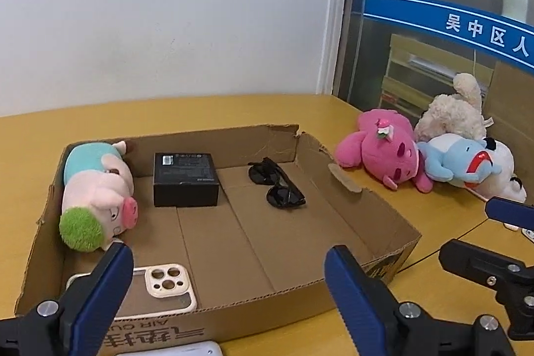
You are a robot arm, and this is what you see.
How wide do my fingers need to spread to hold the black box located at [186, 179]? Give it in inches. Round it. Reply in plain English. The real width of the black box located at [186, 179] is roughly 4 inches.
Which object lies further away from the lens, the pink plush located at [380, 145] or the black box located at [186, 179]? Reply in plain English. Between the pink plush located at [380, 145] and the black box located at [186, 179], the one lying at greater depth is the pink plush.
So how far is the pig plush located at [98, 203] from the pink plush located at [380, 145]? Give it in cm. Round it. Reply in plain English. The distance of the pig plush located at [98, 203] from the pink plush located at [380, 145] is about 50 centimetres.
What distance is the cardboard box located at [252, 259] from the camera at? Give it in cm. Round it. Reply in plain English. The camera sees the cardboard box located at [252, 259] at a depth of 38 centimetres.
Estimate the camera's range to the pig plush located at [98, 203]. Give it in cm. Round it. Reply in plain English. The pig plush located at [98, 203] is at a depth of 32 centimetres.
